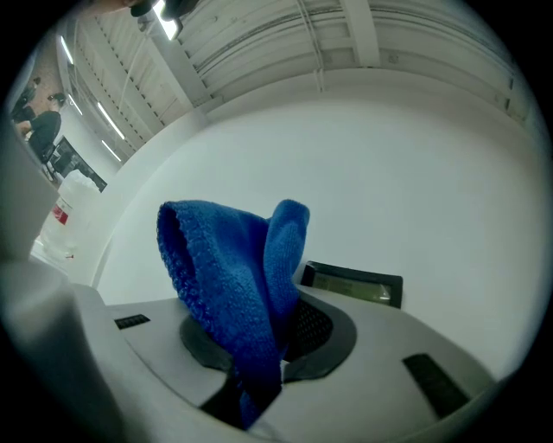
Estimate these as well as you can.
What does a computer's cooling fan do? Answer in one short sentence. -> It moves air over hot parts to keep them from overheating.
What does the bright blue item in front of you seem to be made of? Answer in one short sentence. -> It seems to be made of a soft, fuzzy fabric, like terry or microfiber.
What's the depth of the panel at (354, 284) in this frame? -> approximately 10.1 centimetres
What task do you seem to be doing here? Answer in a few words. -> Picking up or moving a cloth
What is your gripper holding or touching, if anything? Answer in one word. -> Cloth
